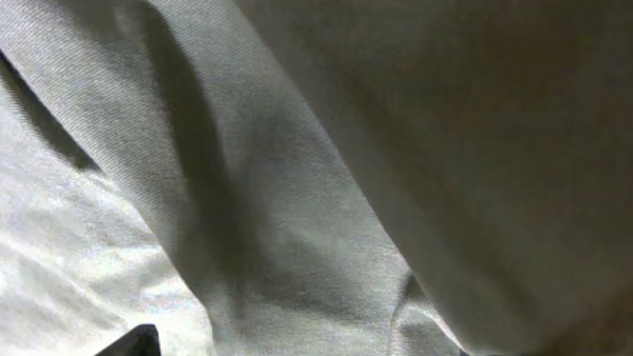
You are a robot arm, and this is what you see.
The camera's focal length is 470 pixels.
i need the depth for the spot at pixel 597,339 Roughly 8.7 centimetres
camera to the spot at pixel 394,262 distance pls Roughly 9.7 centimetres
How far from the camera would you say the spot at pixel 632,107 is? Roughly 7.1 centimetres
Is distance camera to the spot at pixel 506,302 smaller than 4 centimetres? No
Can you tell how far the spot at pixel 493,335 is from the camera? Roughly 9.0 centimetres
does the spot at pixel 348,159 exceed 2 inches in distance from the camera Yes
